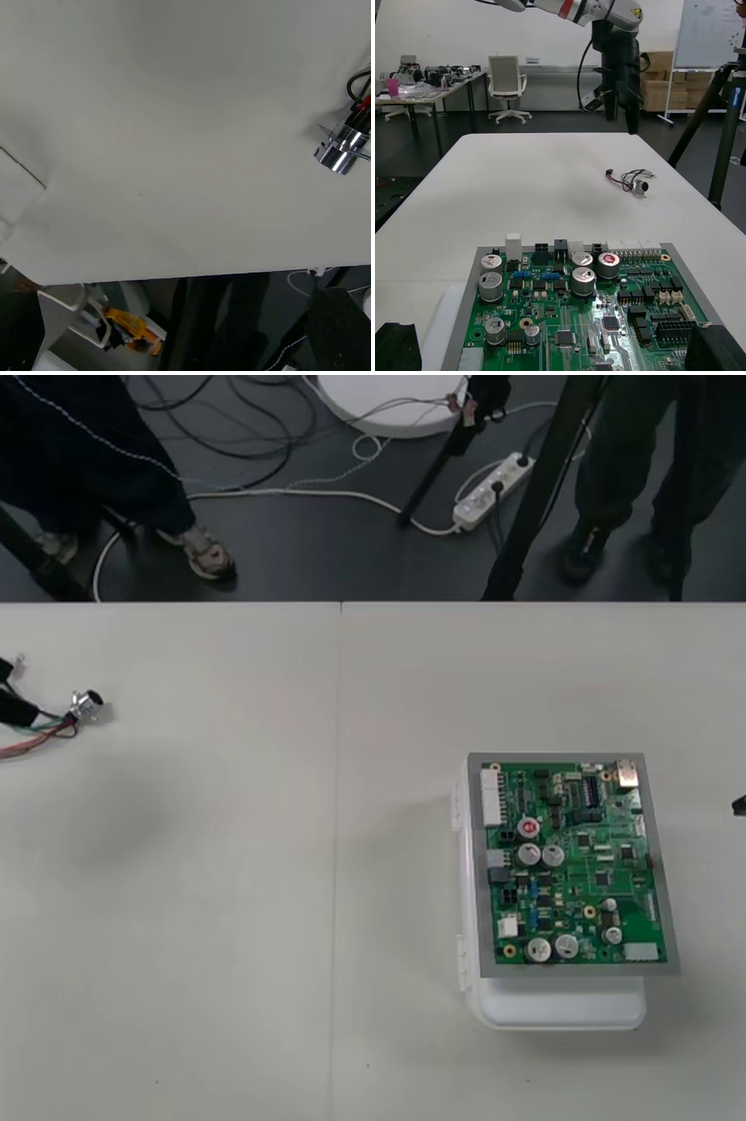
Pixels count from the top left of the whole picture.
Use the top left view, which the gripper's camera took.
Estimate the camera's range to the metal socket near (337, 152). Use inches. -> 7.5 inches, roughly.
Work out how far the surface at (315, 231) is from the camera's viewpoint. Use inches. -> Its depth is about 11.3 inches.
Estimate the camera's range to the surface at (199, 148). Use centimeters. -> Somewhere near 27.4 centimeters.
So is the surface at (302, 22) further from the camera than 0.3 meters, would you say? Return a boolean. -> false
